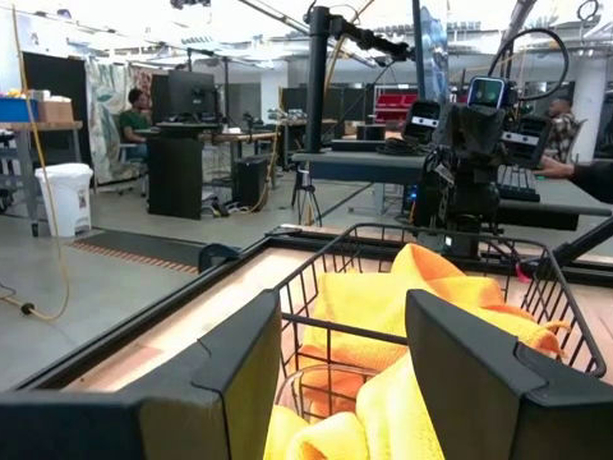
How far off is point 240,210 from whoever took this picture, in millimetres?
4705
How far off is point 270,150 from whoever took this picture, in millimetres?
5638
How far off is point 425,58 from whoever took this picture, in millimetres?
1057
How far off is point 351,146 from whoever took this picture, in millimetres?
1281
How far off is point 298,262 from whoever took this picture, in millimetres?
737
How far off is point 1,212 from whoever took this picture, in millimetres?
4304
